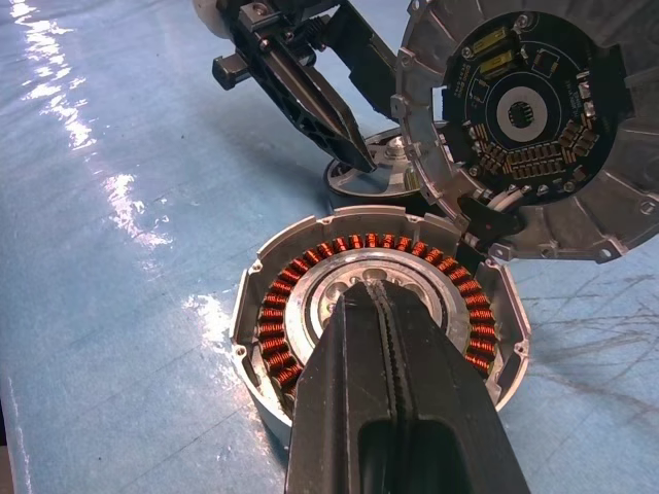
Check if point [169, 306] is closer to camera than point [262, 473].
=> no
Between point [138, 62] and point [31, 195], which is nearer the lens?
=> point [31, 195]
please estimate depth for point [594, 339]
Measure in centimeters.
=> 15.7 cm
distance from point [169, 306] to point [594, 339] (centimeters)?
=> 17.5 cm
What is the direct line distance between point [262, 473] and point [31, 195] (centimeters)?
=> 22.0 cm
What distance is point [638, 61] from the camera at (centimeters)?
=> 8.8 cm
